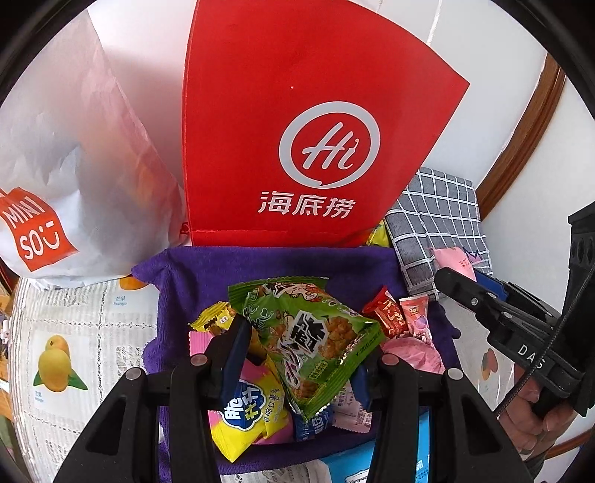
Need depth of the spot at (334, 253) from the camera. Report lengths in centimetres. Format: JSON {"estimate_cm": 26.5}
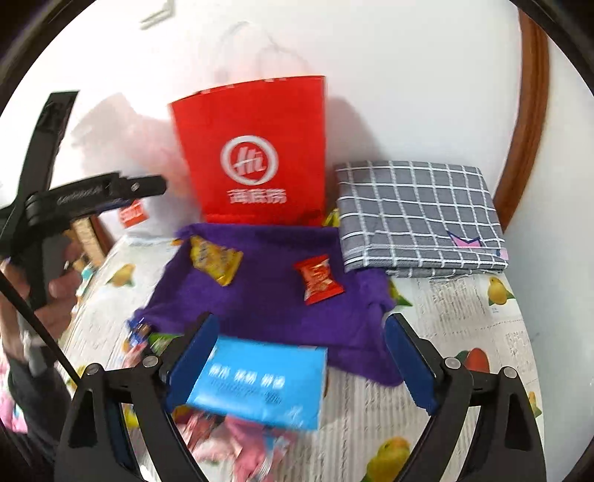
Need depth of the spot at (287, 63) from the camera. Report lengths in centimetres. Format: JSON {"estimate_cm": 30.4}
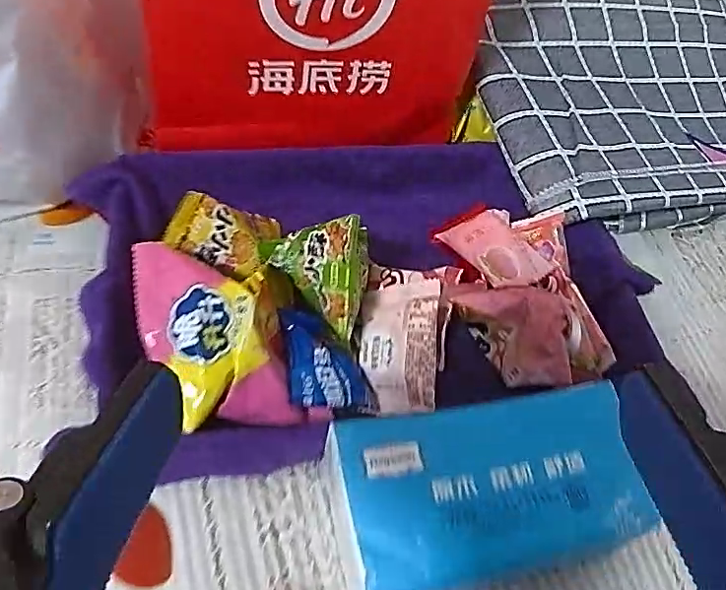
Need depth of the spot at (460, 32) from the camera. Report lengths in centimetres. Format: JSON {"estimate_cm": 37.5}
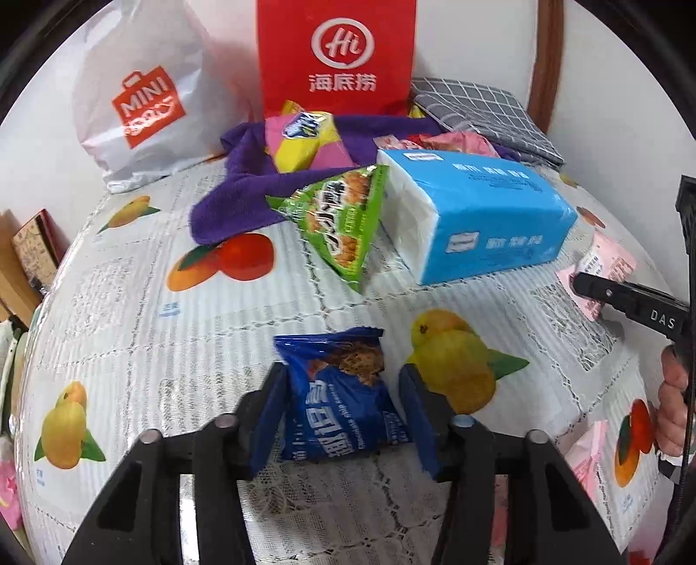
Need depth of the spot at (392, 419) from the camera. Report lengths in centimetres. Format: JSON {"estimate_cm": 10.0}
